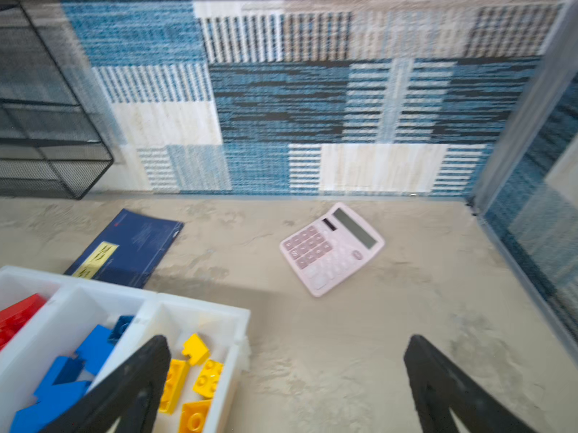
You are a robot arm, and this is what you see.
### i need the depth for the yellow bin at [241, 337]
It's 26.5 cm away.

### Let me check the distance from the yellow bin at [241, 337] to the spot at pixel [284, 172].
Somewhere around 34.8 cm.

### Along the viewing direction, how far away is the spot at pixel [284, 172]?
That's 53.7 cm.

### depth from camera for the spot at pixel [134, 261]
Estimated at 42.9 cm.

